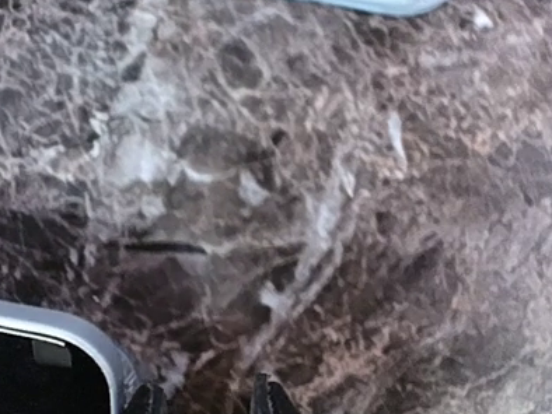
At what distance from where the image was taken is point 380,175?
0.09 m

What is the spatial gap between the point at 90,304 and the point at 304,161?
0.183ft

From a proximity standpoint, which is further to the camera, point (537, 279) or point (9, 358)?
point (537, 279)

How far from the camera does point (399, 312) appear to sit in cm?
9.8

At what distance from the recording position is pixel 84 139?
94 millimetres

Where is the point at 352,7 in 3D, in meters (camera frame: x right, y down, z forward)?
(0.015, -0.037, 0.085)

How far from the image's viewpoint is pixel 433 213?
0.10m

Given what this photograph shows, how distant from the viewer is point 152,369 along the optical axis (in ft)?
0.33

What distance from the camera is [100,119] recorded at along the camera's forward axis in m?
0.09

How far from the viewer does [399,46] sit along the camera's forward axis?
91 millimetres

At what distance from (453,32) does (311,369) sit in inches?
2.99

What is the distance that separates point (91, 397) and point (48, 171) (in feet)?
0.16

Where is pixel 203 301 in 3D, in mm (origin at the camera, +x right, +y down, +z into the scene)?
(-15, 20, 98)

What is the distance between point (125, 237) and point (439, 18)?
0.08 meters

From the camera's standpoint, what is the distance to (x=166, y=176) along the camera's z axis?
0.312 ft

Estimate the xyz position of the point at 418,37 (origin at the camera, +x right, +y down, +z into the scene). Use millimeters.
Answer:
(29, -33, 90)

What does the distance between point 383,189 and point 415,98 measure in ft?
0.06

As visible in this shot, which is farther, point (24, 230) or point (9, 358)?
point (24, 230)

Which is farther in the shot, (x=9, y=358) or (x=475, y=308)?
(x=475, y=308)

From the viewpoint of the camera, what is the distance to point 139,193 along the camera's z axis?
0.314 feet

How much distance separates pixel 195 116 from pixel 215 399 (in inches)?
2.44
